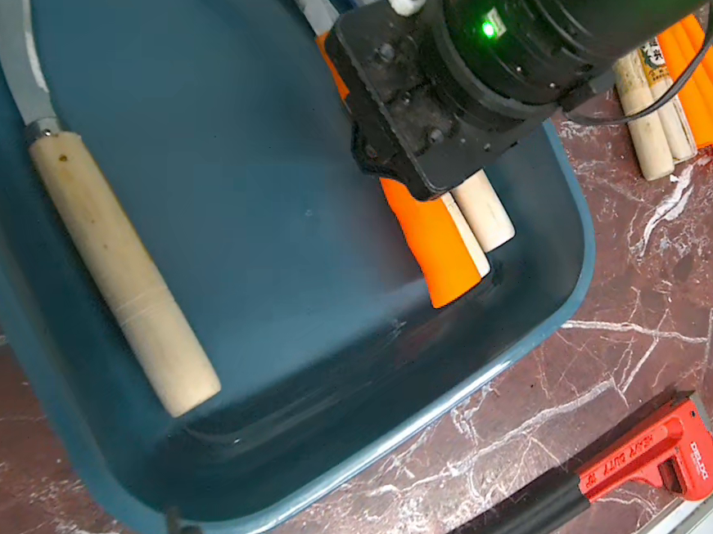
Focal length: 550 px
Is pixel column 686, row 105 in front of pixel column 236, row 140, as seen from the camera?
No.
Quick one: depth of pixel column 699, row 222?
Approximately 399 mm.
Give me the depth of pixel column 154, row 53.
Approximately 304 mm.
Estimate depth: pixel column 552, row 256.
Approximately 301 mm.
